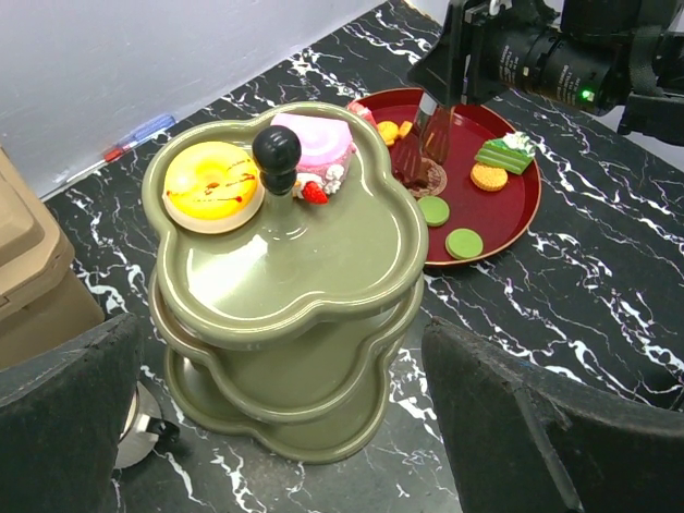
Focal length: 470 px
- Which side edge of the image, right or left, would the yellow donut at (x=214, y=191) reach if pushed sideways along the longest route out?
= right
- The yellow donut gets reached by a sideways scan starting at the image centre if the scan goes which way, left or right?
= left
